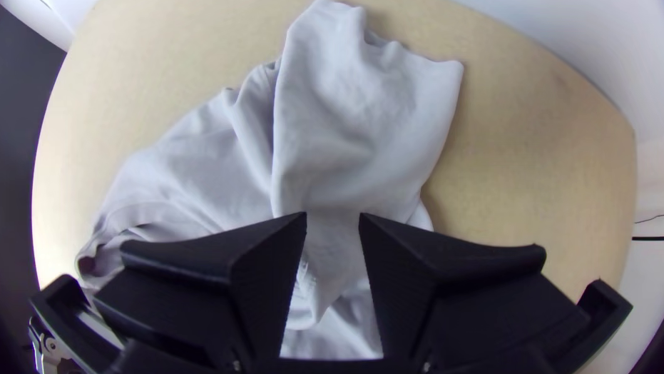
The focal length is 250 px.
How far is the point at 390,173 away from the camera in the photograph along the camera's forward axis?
7.03 inches

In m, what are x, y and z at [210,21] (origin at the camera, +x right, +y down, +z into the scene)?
(-0.138, -0.179, 0.201)

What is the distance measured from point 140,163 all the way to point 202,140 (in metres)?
0.087

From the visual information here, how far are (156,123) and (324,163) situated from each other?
0.186m

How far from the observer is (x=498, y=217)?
0.184m

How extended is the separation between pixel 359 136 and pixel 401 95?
1.98 inches

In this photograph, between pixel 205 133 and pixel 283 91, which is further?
pixel 205 133

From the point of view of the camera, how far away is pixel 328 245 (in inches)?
6.35

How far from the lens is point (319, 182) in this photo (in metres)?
0.162

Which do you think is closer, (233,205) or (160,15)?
(233,205)

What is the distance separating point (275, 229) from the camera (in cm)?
7.5

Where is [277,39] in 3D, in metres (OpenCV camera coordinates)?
(-0.052, -0.137, 0.197)

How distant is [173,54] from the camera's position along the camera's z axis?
201 mm

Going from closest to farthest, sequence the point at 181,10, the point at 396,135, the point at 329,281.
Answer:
the point at 329,281
the point at 396,135
the point at 181,10

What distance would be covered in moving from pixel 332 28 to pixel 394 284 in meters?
0.201

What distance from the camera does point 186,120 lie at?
0.192 metres

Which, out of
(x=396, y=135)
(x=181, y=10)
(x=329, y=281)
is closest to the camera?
(x=329, y=281)

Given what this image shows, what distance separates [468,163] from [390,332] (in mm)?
164

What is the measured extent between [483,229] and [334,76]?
7.22 inches

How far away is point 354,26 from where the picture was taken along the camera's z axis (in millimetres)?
174

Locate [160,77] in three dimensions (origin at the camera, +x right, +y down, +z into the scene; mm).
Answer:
(-192, -114, 201)

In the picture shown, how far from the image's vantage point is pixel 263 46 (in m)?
0.197

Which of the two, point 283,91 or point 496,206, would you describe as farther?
point 496,206
